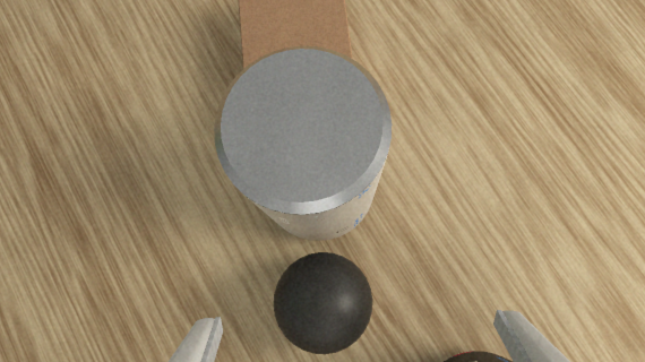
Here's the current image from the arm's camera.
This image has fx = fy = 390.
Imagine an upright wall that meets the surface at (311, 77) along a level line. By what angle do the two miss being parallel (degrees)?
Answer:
90
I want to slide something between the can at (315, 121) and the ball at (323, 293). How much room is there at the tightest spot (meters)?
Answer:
0.010
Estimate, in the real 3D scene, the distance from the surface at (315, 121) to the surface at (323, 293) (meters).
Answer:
0.088
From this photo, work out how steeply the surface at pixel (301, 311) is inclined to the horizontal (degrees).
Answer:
22
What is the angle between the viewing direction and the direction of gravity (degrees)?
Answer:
15
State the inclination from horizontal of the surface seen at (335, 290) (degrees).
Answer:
22
